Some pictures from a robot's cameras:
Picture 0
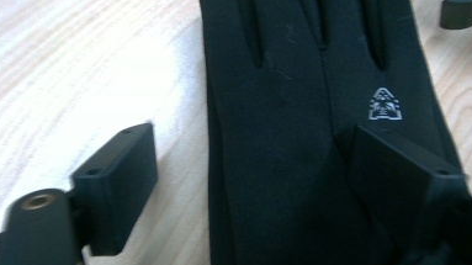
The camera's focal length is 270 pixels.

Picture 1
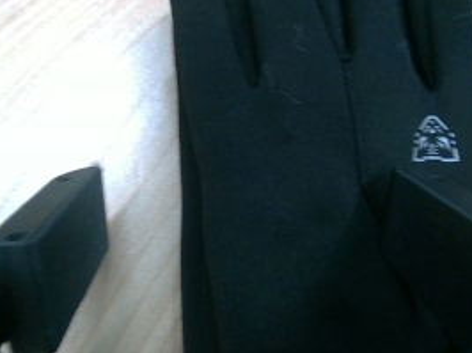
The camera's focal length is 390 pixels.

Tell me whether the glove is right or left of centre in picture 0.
right

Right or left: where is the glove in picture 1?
right

